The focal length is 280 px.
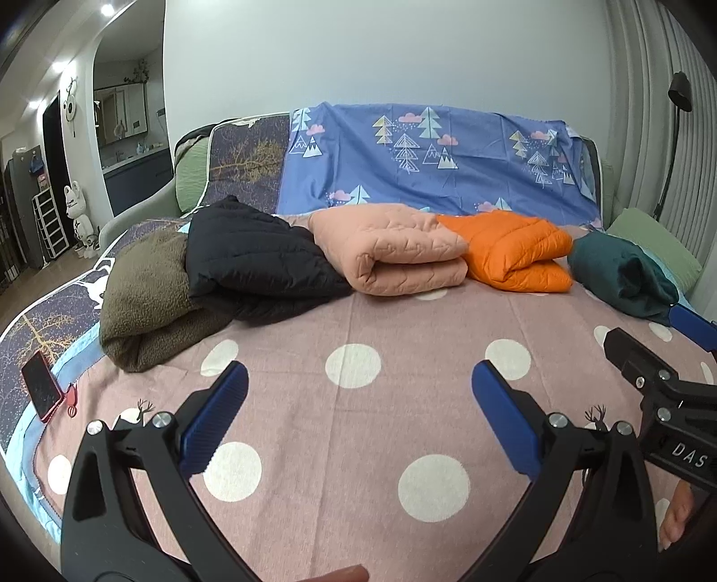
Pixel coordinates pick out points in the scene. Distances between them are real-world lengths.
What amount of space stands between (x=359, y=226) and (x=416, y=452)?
33.0 centimetres

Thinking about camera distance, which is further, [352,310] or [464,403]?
[352,310]

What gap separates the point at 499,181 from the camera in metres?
1.003

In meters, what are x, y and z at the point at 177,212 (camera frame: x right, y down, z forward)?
(-1.018, -0.406, 1.260)

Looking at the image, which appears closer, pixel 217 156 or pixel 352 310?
pixel 352 310

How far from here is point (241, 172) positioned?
1.143m

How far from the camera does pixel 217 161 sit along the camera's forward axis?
114.9 cm

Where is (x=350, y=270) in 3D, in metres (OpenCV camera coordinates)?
(-0.013, -0.020, 0.384)

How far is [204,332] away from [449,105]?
1.292 m

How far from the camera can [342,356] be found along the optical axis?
348 mm

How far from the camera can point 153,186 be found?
7.489 feet

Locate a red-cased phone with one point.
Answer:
(41, 385)

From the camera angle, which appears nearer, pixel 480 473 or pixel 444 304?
pixel 480 473

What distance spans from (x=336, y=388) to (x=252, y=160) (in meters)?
1.183

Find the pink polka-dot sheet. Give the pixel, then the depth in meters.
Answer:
(359, 314), 0.414 meters

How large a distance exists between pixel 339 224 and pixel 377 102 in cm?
97.1

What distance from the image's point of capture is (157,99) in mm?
2133

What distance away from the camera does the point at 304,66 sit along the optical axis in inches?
40.74

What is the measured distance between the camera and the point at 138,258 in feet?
1.322
